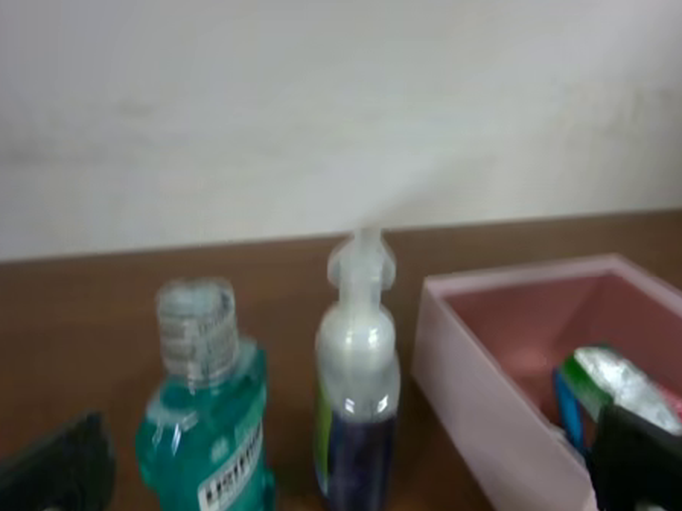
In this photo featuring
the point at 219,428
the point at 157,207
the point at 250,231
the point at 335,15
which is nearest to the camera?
the point at 219,428

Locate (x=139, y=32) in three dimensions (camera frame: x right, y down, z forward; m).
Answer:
(-0.211, -0.234, 0.523)

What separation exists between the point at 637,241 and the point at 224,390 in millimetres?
683

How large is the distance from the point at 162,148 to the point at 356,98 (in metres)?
0.239

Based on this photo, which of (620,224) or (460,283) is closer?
(460,283)

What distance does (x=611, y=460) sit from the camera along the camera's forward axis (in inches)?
3.38

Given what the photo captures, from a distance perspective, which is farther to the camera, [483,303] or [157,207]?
[157,207]

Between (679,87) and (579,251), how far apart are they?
314 millimetres

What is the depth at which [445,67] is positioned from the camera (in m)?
0.619

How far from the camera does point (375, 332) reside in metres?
0.262

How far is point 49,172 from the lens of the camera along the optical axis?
1.841 ft

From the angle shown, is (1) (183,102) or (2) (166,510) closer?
(2) (166,510)

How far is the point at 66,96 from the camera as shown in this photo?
1.746ft

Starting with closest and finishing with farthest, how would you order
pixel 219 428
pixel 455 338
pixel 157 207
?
pixel 219 428, pixel 455 338, pixel 157 207

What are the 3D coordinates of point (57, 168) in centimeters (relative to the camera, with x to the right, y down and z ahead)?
(-31.8, -9.8, 56.1)

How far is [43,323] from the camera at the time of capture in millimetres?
478

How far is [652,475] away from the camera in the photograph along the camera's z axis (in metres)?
0.074

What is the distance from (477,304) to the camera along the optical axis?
408 millimetres

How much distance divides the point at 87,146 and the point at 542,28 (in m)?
0.573

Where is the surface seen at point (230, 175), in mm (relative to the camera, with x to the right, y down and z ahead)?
(-135, -98, 614)

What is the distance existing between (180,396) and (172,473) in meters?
0.030

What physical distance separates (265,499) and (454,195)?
52.5 centimetres

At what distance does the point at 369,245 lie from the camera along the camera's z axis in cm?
26.4
